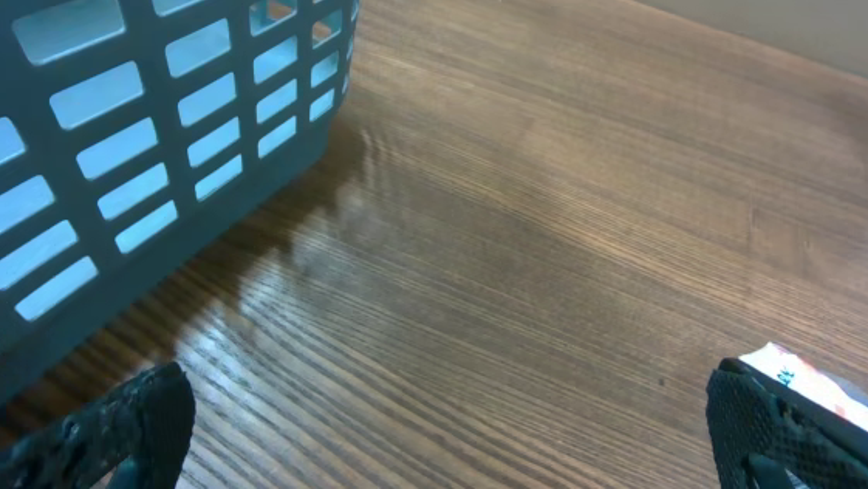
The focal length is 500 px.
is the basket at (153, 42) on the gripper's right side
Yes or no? No
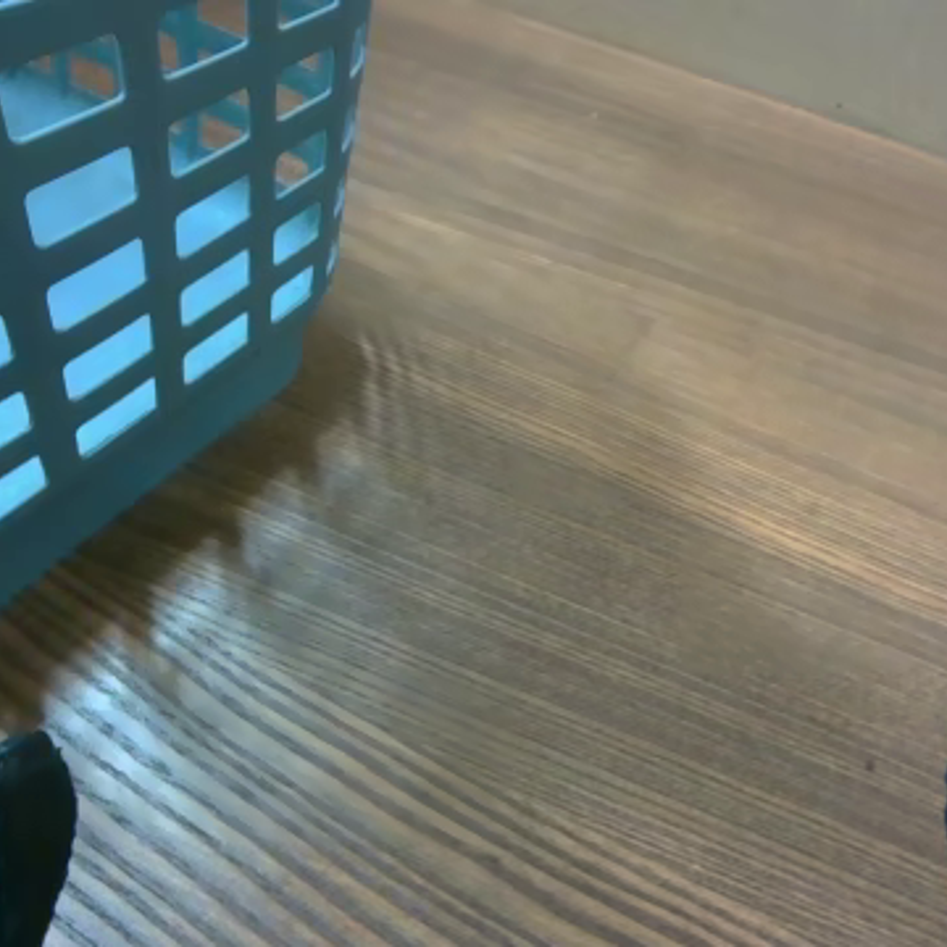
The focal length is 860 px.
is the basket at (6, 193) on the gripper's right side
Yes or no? No
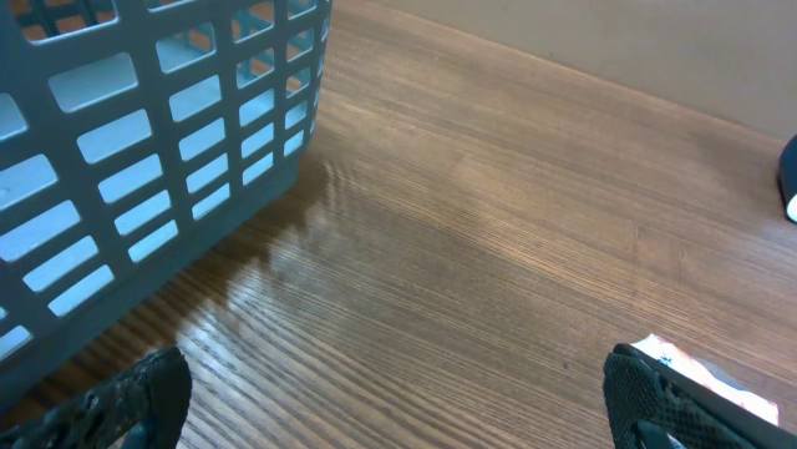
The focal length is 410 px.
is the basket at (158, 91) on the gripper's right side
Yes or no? No
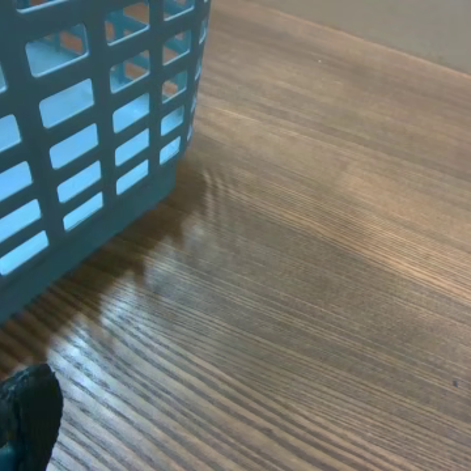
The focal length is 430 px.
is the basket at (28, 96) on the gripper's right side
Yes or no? No
